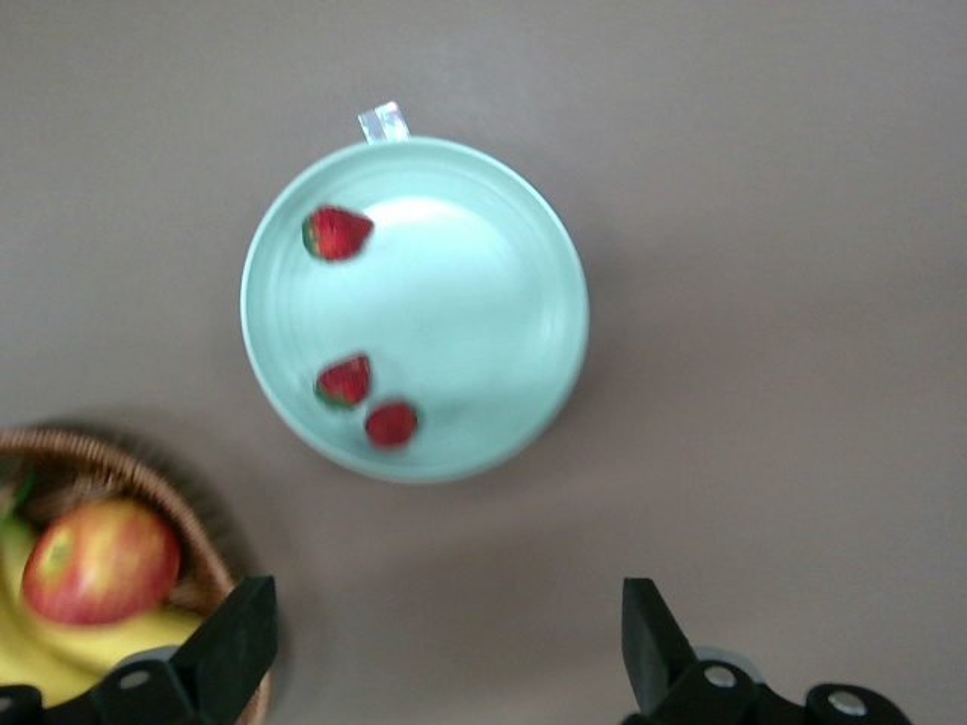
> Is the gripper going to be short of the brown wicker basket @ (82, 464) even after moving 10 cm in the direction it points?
Yes.
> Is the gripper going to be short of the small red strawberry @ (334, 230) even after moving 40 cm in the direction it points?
No.
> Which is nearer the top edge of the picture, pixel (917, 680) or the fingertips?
The fingertips.
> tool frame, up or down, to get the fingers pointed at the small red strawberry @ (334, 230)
Up.
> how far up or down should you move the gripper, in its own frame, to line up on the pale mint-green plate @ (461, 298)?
Up 8.8 cm.
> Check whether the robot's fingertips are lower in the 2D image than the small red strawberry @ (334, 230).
Yes.
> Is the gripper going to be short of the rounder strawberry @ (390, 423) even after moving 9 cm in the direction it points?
Yes.
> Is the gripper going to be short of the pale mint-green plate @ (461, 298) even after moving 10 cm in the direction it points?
Yes.
